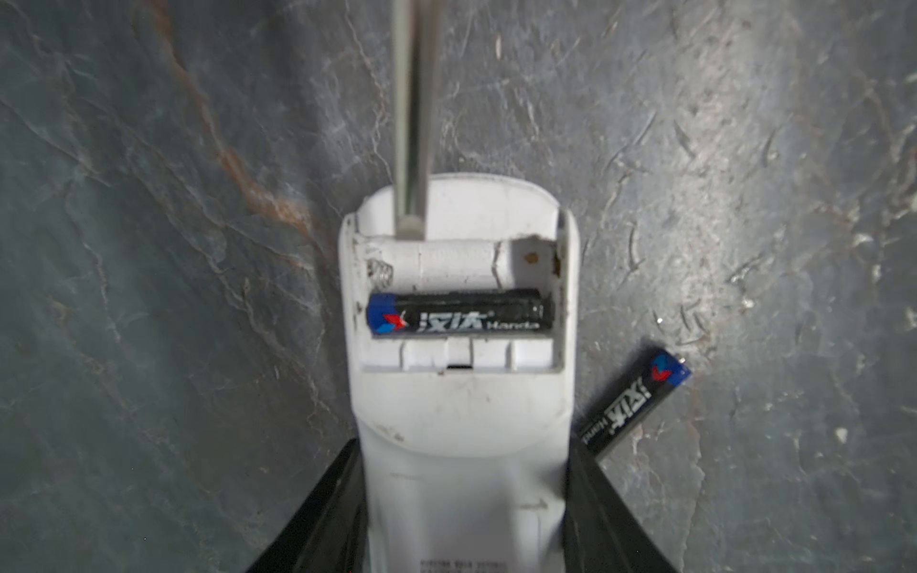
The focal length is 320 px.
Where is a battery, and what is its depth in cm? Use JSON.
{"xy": [511, 311], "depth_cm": 7.8}
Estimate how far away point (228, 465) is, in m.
0.130
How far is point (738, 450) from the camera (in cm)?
11.1
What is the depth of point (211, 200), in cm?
10.4
